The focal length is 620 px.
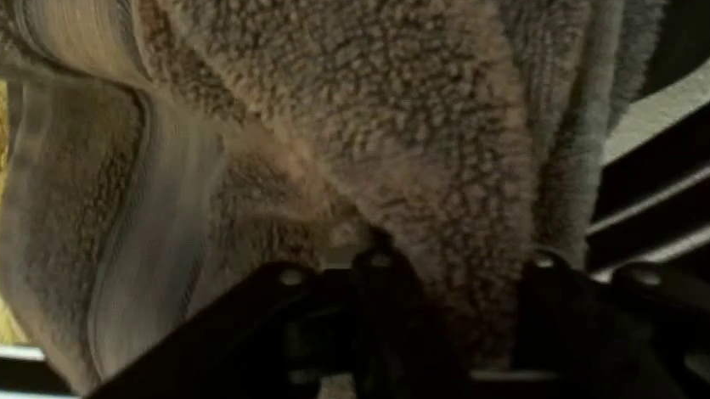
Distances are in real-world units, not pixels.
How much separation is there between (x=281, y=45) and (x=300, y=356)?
61mm

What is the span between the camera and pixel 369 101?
0.119 meters

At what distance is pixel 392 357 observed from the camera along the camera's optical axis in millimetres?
93

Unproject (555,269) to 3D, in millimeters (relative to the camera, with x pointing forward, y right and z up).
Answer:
(128, 39, -14)

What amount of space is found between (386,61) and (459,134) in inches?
0.76

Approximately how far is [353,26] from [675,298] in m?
0.077

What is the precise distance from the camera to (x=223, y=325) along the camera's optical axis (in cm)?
10.5

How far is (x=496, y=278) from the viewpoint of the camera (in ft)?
0.418

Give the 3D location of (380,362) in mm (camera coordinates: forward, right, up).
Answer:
(95, 4, -24)

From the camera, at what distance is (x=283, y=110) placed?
4.88 inches

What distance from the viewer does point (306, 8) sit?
0.387 ft

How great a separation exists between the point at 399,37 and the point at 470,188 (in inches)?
1.25

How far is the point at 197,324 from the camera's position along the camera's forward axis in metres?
0.106

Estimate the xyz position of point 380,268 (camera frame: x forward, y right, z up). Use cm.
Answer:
(12.6, 0.5, -1.4)

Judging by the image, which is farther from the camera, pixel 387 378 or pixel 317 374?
pixel 317 374

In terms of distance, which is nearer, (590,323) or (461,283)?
(590,323)

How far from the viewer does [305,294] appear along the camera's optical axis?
117 millimetres

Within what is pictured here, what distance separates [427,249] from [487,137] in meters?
0.025

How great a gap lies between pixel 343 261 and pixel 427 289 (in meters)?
0.021

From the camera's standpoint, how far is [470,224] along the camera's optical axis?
0.124 meters
